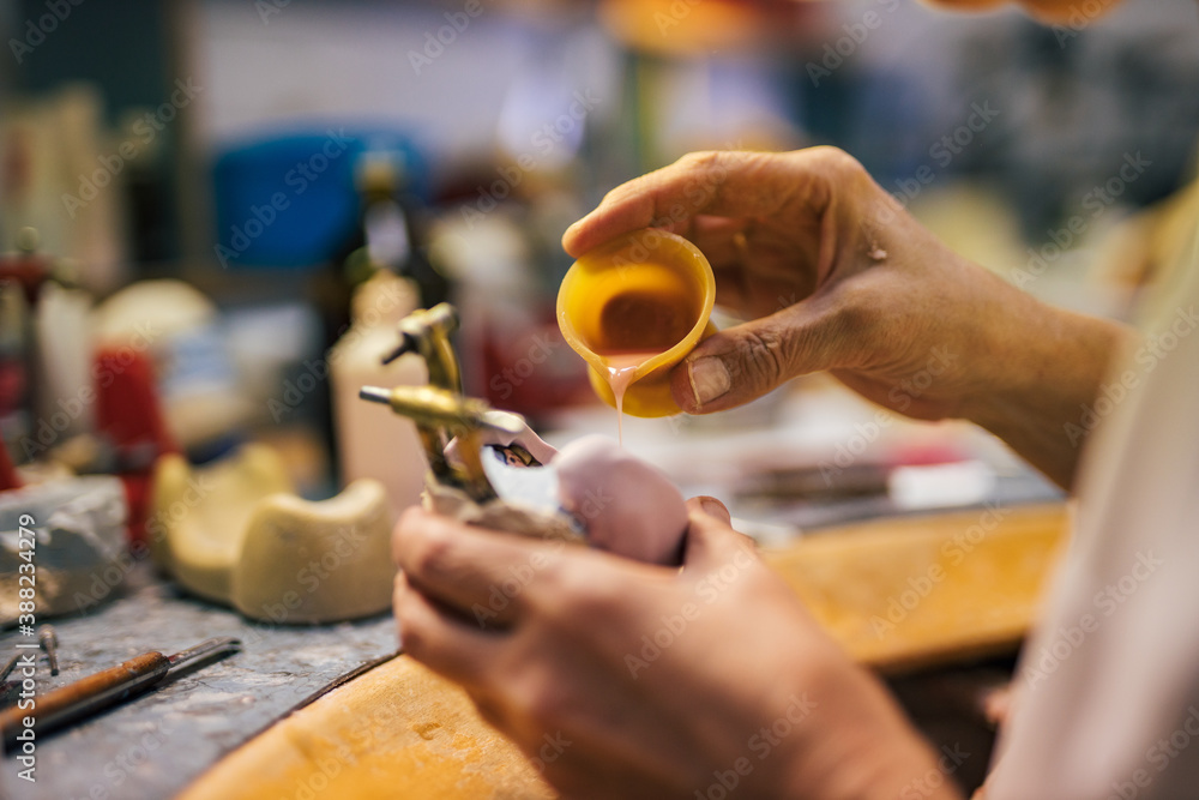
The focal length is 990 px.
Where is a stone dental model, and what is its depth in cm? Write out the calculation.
Pixel: (272, 540)
Edges: (155, 506), (392, 576)
Apparent size = √((392 − 155)² + (576 − 506)²) = 247 px
Real size ≈ 10.2 cm
Depth = focal length × real size / apparent size = 990 × 10.2 / 247 = 40.9 cm
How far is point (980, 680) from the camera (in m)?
0.496
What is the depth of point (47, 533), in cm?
39.6
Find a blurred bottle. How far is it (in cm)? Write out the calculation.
Pixel: (372, 421)
Edges: (377, 270), (396, 515)
Apparent size = √((396 − 377)² + (515 − 270)²) = 246 px
Real size ≈ 11.9 cm
Depth = focal length × real size / apparent size = 990 × 11.9 / 246 = 47.9 cm
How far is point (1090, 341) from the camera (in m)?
0.450
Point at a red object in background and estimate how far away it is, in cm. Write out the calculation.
Pixel: (131, 426)
Edges: (121, 347), (143, 541)
Apparent size = √((143 − 121)² + (541 − 347)²) = 195 px
Real size ≈ 10.1 cm
Depth = focal length × real size / apparent size = 990 × 10.1 / 195 = 51.3 cm
